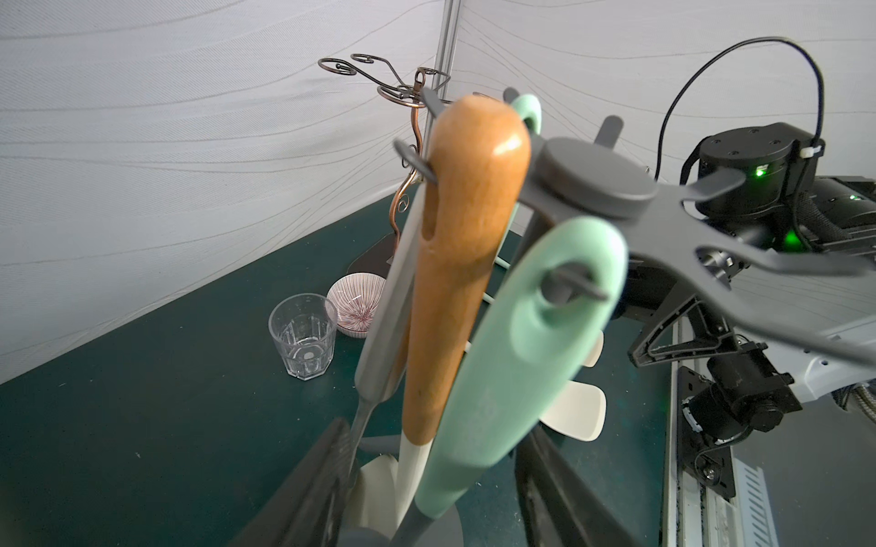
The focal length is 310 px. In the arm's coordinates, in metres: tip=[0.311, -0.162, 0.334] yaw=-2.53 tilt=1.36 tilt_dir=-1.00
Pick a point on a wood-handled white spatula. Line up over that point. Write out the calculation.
Wood-handled white spatula: at (465, 265)
Where the gripper would land: (433, 437)
Error right in the image ≈ -0.004 m
Error up in the image ≈ 0.009 m
Image right, in the arm's axes = (cos(yaw), sin(yaw)) = (cos(-2.53), sin(-2.53)) = (-0.819, -0.574)
Image up, in the arm's axes = (-sin(yaw), cos(yaw)) = (0.574, -0.819)
Move = error right × image right + error up × image up = -0.004 × (-0.819, -0.574) + 0.009 × (0.574, -0.819) = (0.008, -0.005) m
New position = tip + move = (0.311, -0.162) + (0.008, -0.005) = (0.319, -0.167) m
Distance to move = √(0.008² + (-0.005)²) = 0.009 m
Lined up before moving (within 0.02 m)? 0.009 < 0.02, so yes
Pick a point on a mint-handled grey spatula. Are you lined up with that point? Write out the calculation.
Mint-handled grey spatula: at (521, 341)
Where the gripper would land: (433, 437)
Error right in the image ≈ 0.005 m
Error up in the image ≈ -0.008 m, ignoring height (the point only appears above the landing spot because of the viewpoint)
Image right, in the arm's axes = (cos(yaw), sin(yaw)) = (cos(-2.53), sin(-2.53)) = (-0.819, -0.574)
Image up, in the arm's axes = (-sin(yaw), cos(yaw)) = (0.574, -0.819)
Move = error right × image right + error up × image up = 0.005 × (-0.819, -0.574) + (-0.008) × (0.574, -0.819) = (-0.009, 0.004) m
New position = tip + move = (0.311, -0.162) + (-0.009, 0.004) = (0.302, -0.158) m
Distance to move = √((-0.009)² + 0.004²) = 0.010 m
Lined up (within 0.02 m)? 0.010 < 0.02, so yes
